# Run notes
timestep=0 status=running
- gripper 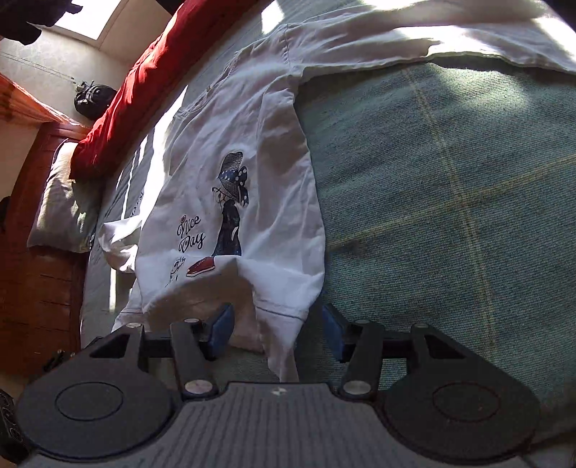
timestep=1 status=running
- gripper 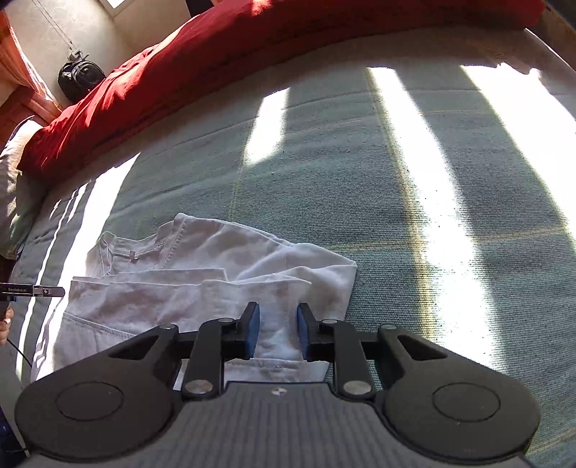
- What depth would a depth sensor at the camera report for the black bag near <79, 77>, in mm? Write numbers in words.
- one thousand seventy-two millimetres
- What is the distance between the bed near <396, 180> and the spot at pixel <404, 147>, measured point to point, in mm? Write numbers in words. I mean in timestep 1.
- forty-one millimetres
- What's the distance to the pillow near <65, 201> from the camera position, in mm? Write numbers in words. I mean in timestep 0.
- one thousand eight millimetres
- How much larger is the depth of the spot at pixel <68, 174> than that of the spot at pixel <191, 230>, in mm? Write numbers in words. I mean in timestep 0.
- seven hundred eleven millimetres
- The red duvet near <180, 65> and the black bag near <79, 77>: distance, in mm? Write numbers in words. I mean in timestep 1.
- one thousand four hundred twenty millimetres
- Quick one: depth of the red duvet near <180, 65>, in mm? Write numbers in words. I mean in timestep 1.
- four hundred nineteen millimetres
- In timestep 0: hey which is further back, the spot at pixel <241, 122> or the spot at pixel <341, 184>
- the spot at pixel <241, 122>
